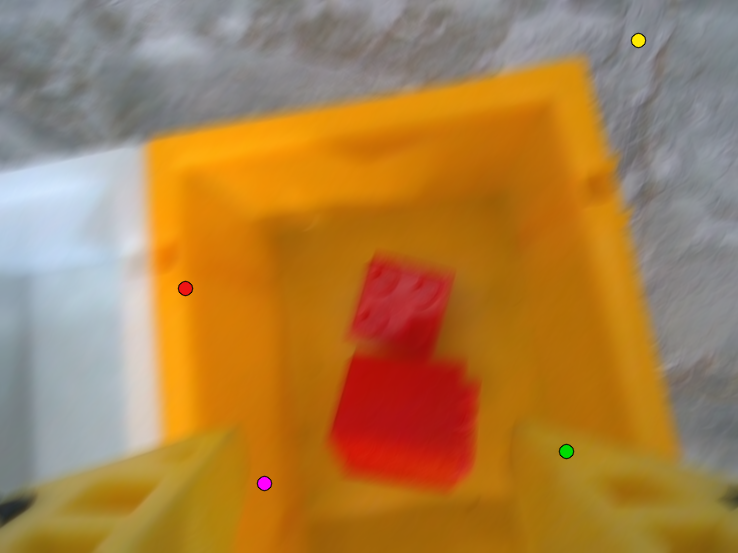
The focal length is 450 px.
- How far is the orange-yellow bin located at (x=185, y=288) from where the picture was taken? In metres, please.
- 0.117 metres.
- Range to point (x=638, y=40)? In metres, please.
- 0.190 metres.
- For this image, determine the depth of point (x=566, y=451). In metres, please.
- 0.076 metres.
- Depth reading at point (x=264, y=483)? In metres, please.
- 0.144 metres.
